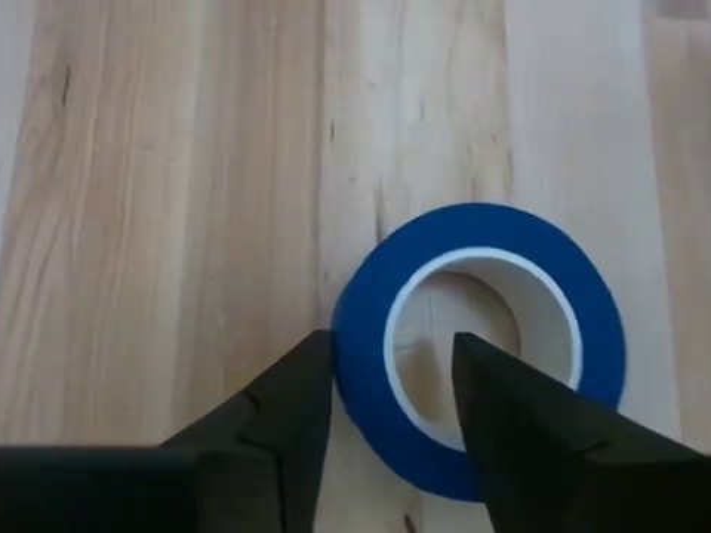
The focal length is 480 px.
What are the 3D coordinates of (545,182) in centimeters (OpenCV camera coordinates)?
(4.9, -2.1, 12.4)

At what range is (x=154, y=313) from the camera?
11.0cm

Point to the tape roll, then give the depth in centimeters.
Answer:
(550, 255), 10.4 centimeters

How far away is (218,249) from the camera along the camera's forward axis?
4.46 inches

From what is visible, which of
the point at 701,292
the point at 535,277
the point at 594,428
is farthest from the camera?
the point at 701,292

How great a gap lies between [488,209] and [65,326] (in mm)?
98

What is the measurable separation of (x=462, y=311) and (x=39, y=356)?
97 mm

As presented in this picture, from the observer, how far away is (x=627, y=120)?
0.13 m

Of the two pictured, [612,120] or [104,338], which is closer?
[104,338]

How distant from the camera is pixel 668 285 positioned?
0.12 m

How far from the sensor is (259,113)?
11.9 cm

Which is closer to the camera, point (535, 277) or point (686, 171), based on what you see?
point (535, 277)

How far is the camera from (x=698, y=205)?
0.13 meters

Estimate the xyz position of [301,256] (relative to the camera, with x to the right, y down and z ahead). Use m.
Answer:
(-0.013, -0.002, 0.115)

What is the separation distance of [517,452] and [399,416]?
0.03m

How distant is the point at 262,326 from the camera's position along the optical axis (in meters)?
0.11

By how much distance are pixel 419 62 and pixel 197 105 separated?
58 millimetres

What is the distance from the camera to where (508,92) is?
0.13m
